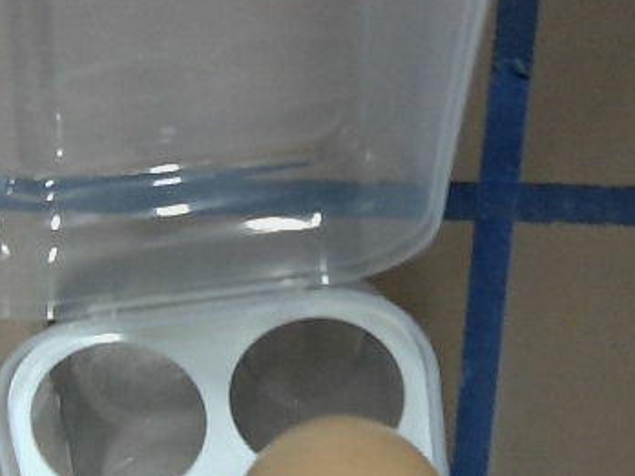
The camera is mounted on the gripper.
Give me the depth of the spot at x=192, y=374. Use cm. That's 18.7 cm.
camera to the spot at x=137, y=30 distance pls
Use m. I'd estimate 0.201 m.
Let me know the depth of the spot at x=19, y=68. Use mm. Roughly 201 mm.
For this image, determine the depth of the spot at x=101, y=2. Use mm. 199 mm.
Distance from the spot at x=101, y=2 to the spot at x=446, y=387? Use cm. Best guess: 13.1 cm.
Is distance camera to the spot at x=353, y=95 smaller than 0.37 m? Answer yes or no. Yes
